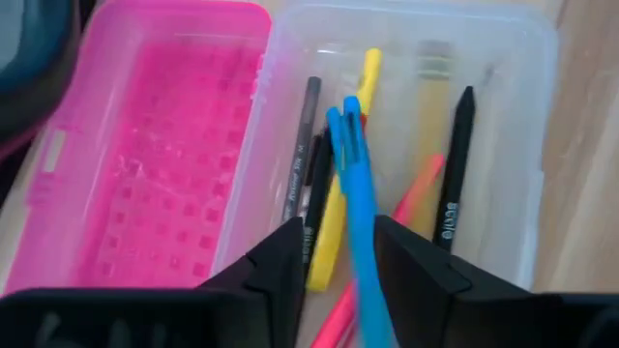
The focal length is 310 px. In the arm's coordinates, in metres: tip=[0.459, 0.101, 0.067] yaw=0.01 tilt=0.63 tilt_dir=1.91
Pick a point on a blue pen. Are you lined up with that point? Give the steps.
Blue pen: at (357, 184)
Going straight down, the gripper lands at: (354, 238)
Gap right in the picture ≈ 0.002 m
Gap up in the picture ≈ 0.027 m
Picture right, in the arm's axes = (cos(yaw), sin(yaw)) = (cos(0.01), sin(0.01)) = (1.000, 0.010)
Picture up, in the arm's axes = (-sin(yaw), cos(yaw)) = (-0.010, 1.000)
Move = gap right * picture right + gap up * picture up = 0.002 * (1.000, 0.010) + 0.027 * (-0.010, 1.000) = (0.002, 0.027) m
New position = tip + move = (0.459, 0.101) + (0.002, 0.027) = (0.461, 0.128) m
Length of the move = sqrt(0.002^2 + 0.027^2) = 0.027 m
Lined up (within 0.02 m)? 0.027 >= 0.02, so no
